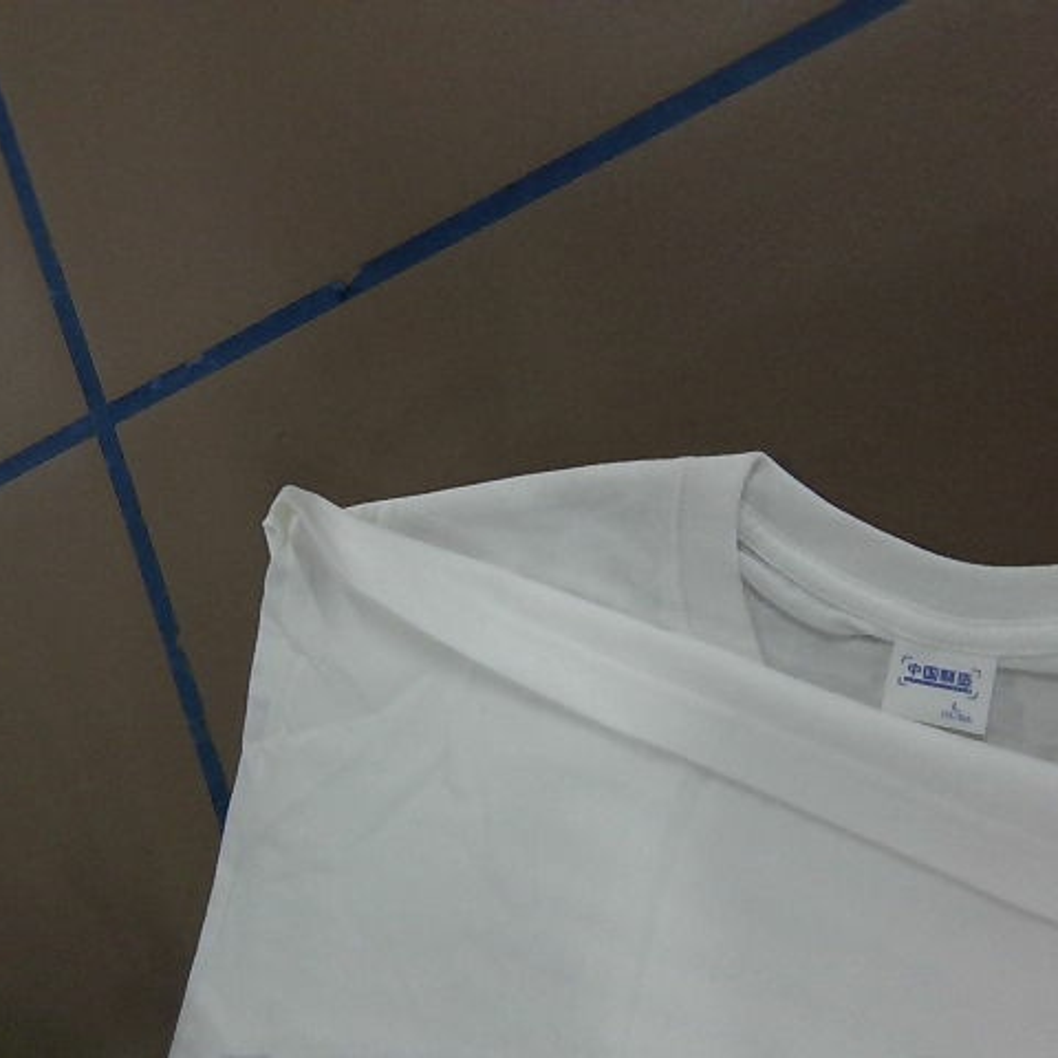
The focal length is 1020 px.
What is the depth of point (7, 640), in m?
0.453
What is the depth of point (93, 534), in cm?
43.6
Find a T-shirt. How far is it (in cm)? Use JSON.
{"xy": [642, 759], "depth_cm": 35.4}
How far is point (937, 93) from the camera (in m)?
0.321
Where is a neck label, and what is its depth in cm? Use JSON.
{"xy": [942, 688], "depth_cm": 32.1}
